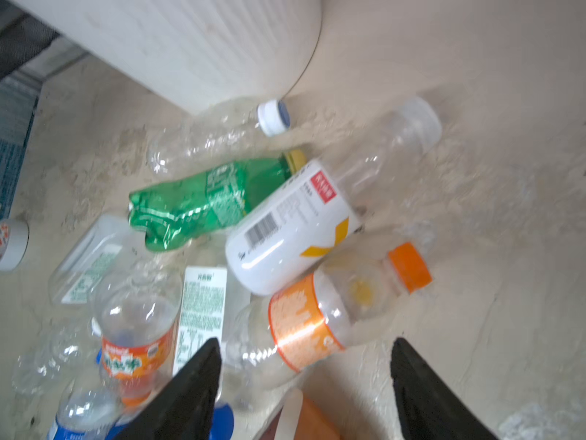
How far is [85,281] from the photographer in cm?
29.1

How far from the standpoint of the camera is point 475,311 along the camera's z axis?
0.570 ft

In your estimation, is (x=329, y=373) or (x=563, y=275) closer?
(x=563, y=275)

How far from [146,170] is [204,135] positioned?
0.581 feet

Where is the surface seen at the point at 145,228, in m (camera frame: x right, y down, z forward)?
(-0.127, 0.007, 0.221)

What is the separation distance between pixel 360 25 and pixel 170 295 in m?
0.322

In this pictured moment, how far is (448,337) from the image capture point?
17.8cm

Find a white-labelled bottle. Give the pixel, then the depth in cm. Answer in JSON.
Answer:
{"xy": [293, 235], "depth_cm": 18.0}

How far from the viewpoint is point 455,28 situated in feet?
0.716

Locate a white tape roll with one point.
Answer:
(8, 244)

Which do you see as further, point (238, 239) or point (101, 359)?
point (101, 359)

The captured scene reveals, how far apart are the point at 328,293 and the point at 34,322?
0.532 metres

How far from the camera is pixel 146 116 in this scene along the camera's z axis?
40.9cm

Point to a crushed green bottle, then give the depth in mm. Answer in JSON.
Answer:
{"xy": [202, 202], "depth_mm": 212}

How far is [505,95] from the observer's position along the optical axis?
19.0 cm

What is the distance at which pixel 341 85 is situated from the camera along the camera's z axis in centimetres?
26.0

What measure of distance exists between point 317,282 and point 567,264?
168 millimetres

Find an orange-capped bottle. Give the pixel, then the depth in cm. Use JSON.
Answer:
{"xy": [320, 320], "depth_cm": 16.6}

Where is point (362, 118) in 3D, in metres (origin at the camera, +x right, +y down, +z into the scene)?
(0.069, -0.095, 0.242)

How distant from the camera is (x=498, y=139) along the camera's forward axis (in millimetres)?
187
